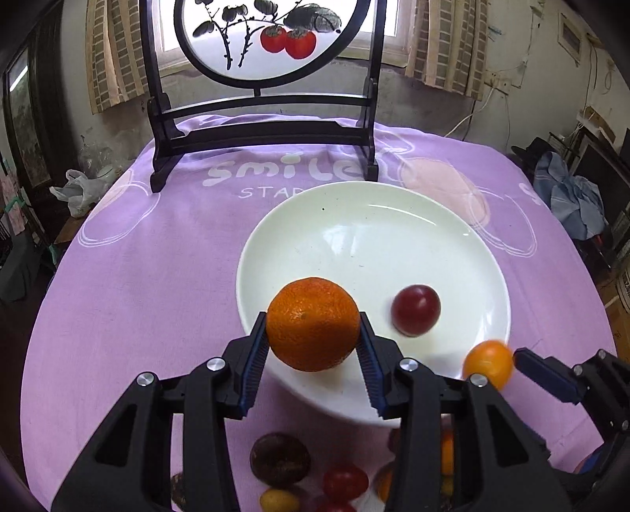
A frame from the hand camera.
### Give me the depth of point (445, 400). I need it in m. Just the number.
0.063

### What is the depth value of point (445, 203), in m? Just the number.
0.308

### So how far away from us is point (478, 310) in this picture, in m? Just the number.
0.195

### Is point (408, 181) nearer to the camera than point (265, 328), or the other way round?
point (265, 328)

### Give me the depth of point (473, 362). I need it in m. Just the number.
0.102

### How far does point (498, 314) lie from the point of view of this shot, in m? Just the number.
0.174

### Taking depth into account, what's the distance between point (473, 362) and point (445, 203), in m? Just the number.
0.269

